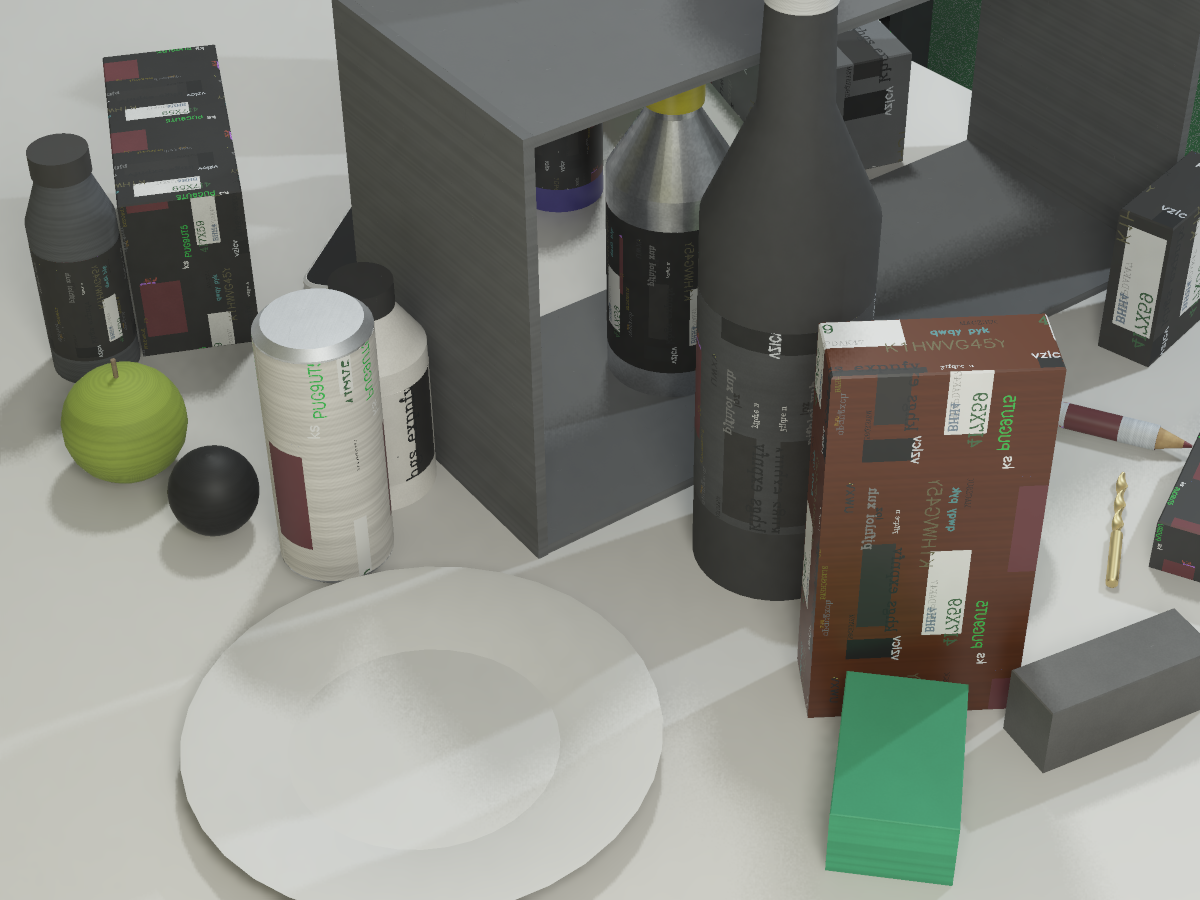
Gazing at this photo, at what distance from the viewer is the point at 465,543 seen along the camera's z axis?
1.038 metres

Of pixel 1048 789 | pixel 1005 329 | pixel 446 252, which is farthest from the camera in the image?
pixel 446 252

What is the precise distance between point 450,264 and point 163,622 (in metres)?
0.208

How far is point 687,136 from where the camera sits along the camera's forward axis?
1.038 meters

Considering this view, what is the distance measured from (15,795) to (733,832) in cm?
29.9

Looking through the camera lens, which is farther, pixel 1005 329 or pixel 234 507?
pixel 234 507

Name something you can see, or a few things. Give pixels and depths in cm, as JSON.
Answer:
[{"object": "plate", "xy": [421, 739], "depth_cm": 93.5}, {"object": "block", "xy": [1105, 690], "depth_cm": 90.9}]

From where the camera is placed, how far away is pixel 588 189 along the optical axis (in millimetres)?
1256

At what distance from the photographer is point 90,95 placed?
4.485ft

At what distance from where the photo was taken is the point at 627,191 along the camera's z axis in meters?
1.049

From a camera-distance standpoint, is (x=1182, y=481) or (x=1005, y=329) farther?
(x=1182, y=481)

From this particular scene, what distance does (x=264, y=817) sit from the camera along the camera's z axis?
893 mm

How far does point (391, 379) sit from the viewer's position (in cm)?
101.0

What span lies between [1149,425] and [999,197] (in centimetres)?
22.3

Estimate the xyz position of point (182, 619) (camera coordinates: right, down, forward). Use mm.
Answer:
(-189, 77, 1000)

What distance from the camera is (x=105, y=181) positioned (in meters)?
1.289

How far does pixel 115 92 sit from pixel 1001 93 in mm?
497

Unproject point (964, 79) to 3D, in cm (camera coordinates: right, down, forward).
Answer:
(47.3, -48.1, 286.4)
